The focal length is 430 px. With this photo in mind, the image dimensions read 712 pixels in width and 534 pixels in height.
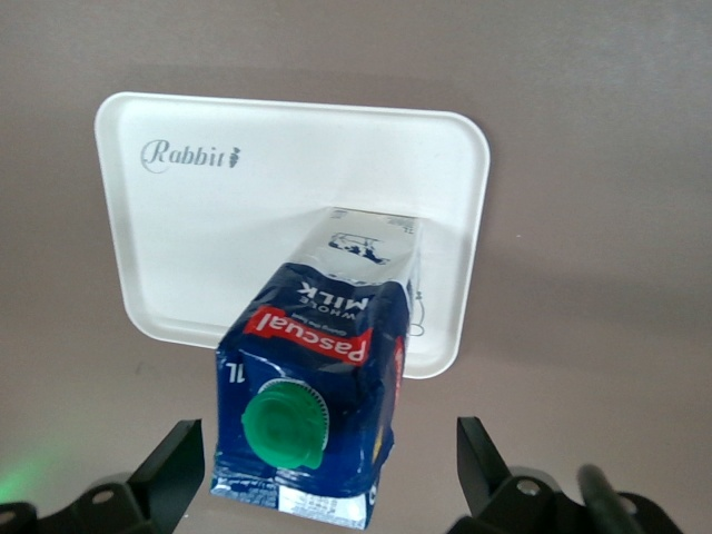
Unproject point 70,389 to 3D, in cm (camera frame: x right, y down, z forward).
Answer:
(-31.8, 13.4, 47.0)

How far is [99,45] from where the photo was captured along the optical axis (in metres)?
0.326

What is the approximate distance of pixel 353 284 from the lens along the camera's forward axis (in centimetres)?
22.7

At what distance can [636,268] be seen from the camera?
1.055 feet

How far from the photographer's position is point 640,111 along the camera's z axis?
28.3 cm

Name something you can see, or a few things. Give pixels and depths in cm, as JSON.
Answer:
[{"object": "green cap", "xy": [285, 422], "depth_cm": 16.2}]

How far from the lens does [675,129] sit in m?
0.284

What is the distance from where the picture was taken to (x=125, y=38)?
0.321m

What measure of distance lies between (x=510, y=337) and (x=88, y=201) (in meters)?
0.385

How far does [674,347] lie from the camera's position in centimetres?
33.9

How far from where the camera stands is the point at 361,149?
0.318 m

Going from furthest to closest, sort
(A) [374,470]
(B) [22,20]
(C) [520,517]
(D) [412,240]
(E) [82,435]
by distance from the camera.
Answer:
(E) [82,435] > (B) [22,20] > (D) [412,240] > (A) [374,470] > (C) [520,517]

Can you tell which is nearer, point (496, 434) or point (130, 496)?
point (130, 496)

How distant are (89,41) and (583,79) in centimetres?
36.0

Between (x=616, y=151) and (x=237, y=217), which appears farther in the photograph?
(x=237, y=217)

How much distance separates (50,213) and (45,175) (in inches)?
1.36

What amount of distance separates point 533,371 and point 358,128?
0.249 meters

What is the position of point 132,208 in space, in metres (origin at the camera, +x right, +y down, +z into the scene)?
(-0.195, -0.052, 0.369)
